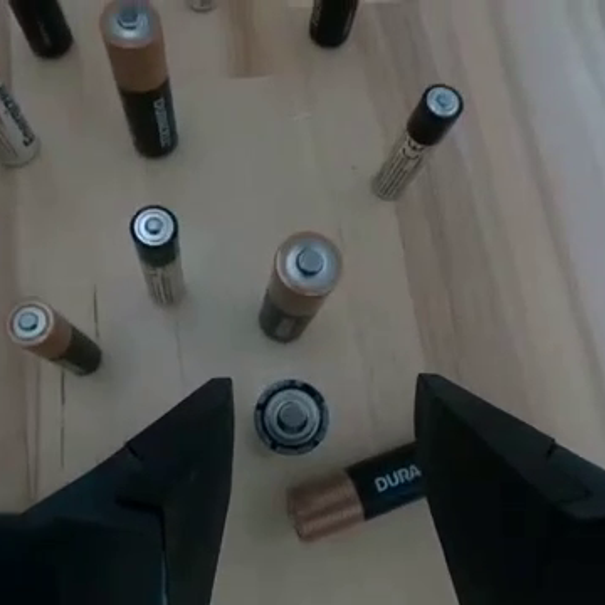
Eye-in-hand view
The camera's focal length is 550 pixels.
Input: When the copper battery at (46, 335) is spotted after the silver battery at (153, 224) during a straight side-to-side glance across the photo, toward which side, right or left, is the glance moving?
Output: Left
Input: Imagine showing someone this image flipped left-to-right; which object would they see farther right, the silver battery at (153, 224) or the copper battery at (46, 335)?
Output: The copper battery
